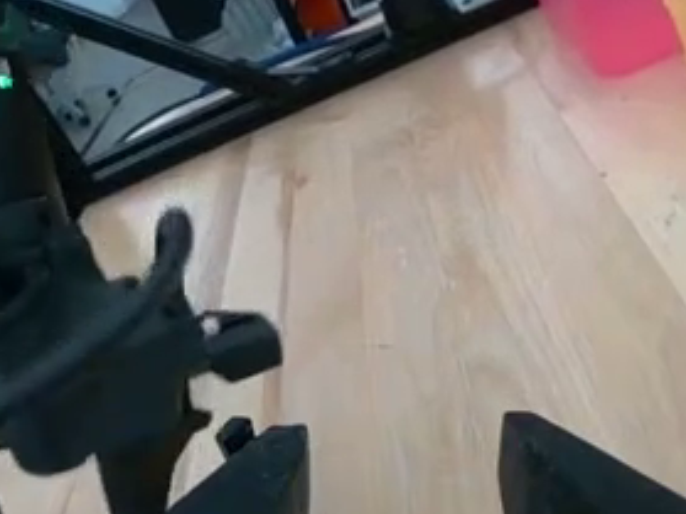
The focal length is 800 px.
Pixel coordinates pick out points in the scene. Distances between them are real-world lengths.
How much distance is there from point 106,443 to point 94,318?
0.036 metres

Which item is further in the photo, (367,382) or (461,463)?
(367,382)

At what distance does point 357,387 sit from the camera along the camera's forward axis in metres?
0.373

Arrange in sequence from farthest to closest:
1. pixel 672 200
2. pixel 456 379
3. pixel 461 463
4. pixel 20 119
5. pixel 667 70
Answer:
pixel 667 70
pixel 672 200
pixel 456 379
pixel 461 463
pixel 20 119

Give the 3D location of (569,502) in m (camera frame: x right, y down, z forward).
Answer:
(0.023, 0.025, 0.080)

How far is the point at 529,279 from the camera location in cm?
38.6

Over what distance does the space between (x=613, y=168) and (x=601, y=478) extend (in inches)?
14.94

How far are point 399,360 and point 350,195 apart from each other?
0.193m

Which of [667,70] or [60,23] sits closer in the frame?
[667,70]

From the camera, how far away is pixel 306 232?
529 mm

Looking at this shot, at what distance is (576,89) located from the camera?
53.3 centimetres

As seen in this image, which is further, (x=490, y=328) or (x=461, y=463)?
(x=490, y=328)

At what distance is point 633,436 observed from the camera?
28.3 cm

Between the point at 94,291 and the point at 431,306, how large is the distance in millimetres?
208

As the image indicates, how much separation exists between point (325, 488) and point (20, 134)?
0.183m

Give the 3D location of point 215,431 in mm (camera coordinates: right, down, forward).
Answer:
(-64, 87, 391)

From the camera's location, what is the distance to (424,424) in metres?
0.334

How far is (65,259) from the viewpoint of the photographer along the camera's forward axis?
23.6cm

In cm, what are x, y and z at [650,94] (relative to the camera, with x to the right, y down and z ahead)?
(18.3, -9.6, 48.4)

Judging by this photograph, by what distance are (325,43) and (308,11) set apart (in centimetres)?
209.4

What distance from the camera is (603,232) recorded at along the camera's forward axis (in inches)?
15.41

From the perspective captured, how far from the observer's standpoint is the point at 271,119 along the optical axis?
2.414 ft

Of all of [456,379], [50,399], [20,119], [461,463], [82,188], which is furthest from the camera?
[82,188]
